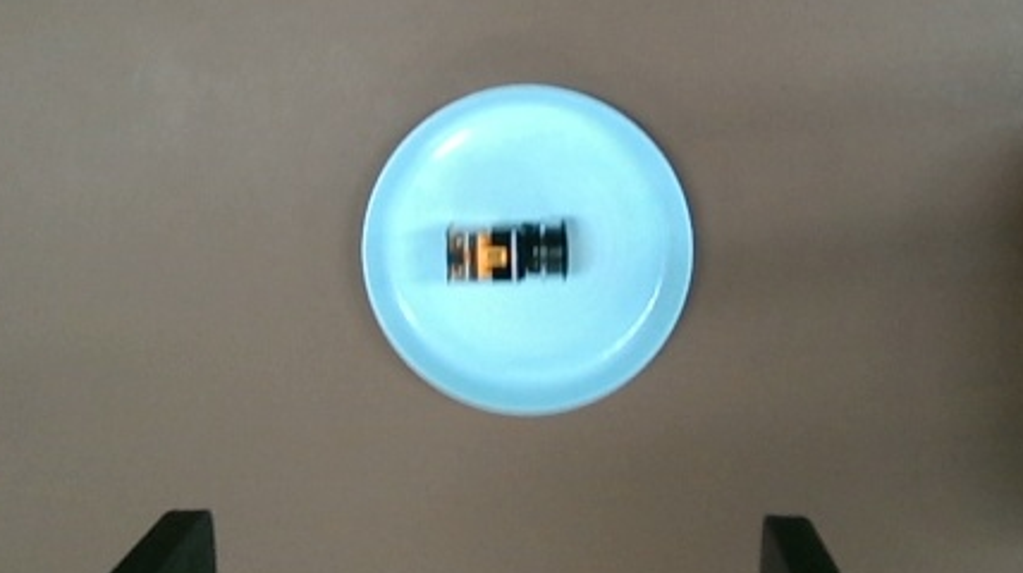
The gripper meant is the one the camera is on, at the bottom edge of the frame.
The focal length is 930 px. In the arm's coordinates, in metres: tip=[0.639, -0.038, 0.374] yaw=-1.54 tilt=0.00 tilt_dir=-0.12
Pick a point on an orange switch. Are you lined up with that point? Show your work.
Orange switch: at (512, 254)
Where the gripper would land: (530, 272)
Offset right in the picture ≈ -0.010 m
Offset up in the picture ≈ 0.011 m
Picture right, in the arm's axes = (cos(yaw), sin(yaw)) = (cos(-1.54), sin(-1.54)) = (0.031, -1.000)
Picture up, in the arm's axes = (-sin(yaw), cos(yaw)) = (1.000, 0.031)
Move = offset right × picture right + offset up × picture up = -0.010 × (0.031, -1.000) + 0.011 × (1.000, 0.031) = (0.011, 0.010) m
Goal = tip + move = (0.639, -0.038) + (0.011, 0.010) = (0.650, -0.028) m
Distance to move = √(0.011² + 0.010²) = 0.015 m
Lined up (within 0.02 m)? 0.015 < 0.02, so yes
